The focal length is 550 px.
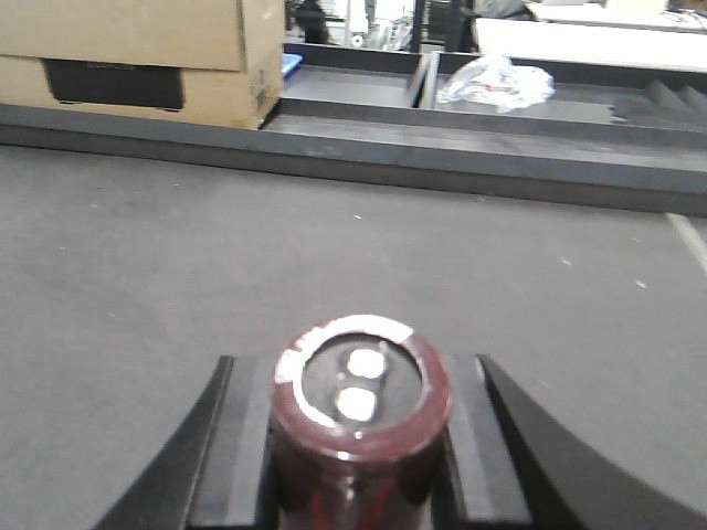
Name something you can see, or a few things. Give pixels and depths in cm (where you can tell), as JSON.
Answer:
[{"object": "grey felt-like table", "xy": [167, 254], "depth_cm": 73.5}, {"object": "cylindrical capacitor", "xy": [361, 401], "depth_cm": 9.1}, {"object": "crumpled clear plastic bag", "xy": [494, 81]}, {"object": "dark raised rail", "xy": [442, 166], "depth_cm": 88.3}, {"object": "cardboard box", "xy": [134, 56], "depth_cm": 89.9}]

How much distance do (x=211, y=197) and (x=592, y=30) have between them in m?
2.007

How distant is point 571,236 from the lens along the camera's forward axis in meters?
0.808

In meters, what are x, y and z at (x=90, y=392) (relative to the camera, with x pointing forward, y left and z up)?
(0.538, 0.255, -0.141)

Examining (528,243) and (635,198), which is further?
(635,198)

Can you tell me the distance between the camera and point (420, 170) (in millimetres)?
898

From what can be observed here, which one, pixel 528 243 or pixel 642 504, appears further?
pixel 528 243

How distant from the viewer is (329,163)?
36.11 inches

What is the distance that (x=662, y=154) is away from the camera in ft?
3.404

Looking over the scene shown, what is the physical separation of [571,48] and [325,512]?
87.42 inches

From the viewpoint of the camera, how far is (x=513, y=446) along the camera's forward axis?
0.087m

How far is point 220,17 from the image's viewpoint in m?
0.852

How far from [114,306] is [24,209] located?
29.9cm

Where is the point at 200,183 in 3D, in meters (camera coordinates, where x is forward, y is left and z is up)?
(0.904, 0.249, 0.105)

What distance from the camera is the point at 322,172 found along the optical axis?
36.58 inches

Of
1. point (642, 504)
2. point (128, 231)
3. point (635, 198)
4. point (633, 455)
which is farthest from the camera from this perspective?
point (635, 198)

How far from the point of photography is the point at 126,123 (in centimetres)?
93.6

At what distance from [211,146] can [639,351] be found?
706mm
